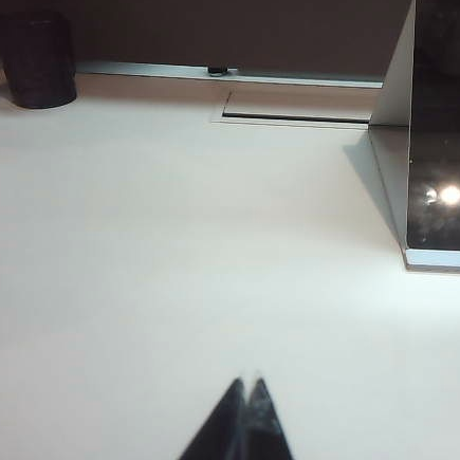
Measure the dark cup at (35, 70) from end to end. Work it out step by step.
Physical size ≈ 10.6 cm
Opposite edges: (28, 11), (41, 108)
Size in the image = √((41 - 28)² + (108 - 11)²) = 98 px
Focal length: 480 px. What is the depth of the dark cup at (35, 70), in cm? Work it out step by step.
Distance = focal length · physical size / size in the image = 480 · 10.6 / 98 = 51.9 cm
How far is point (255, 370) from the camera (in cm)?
26.9
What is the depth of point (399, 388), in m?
0.266
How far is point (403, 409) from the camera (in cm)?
25.4
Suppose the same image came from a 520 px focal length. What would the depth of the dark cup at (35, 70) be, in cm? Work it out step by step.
Distance = focal length · physical size / size in the image = 520 · 10.6 / 98 = 56.2 cm
